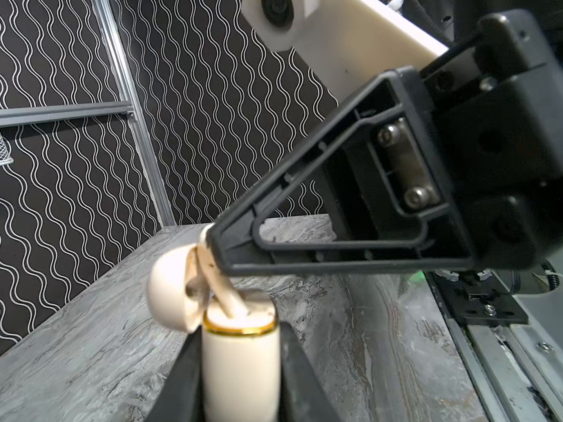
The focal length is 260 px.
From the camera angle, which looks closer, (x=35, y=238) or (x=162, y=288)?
(x=162, y=288)

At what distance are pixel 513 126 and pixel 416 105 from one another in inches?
0.99

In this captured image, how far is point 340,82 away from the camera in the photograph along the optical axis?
13.6 cm

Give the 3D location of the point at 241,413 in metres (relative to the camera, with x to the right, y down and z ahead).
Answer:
(-0.010, 0.046, 0.067)

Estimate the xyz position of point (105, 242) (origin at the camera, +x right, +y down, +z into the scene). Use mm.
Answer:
(-499, 84, 689)

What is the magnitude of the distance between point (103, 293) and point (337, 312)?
1.644ft

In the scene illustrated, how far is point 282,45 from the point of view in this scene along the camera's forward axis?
0.403 ft

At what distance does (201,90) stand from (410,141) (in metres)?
0.76

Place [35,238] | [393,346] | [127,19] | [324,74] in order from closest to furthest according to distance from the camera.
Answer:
[324,74] → [393,346] → [35,238] → [127,19]

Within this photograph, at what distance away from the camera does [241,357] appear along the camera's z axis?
2.64 inches

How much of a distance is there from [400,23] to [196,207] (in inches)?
34.03

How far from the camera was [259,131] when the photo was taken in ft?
2.41

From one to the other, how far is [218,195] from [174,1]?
532 mm

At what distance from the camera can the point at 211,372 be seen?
0.07 meters

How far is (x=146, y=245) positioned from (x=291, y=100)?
0.58m

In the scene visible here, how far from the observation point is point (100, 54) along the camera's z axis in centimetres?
69.5

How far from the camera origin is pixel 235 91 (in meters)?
0.70

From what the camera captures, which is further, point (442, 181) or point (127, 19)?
point (127, 19)

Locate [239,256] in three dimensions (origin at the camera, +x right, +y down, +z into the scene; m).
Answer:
(-0.013, 0.013, 0.081)

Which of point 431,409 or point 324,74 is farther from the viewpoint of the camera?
point 431,409

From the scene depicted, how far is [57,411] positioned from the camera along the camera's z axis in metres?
0.33

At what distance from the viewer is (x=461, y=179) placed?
0.312 feet

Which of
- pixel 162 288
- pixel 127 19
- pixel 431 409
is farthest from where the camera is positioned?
pixel 127 19
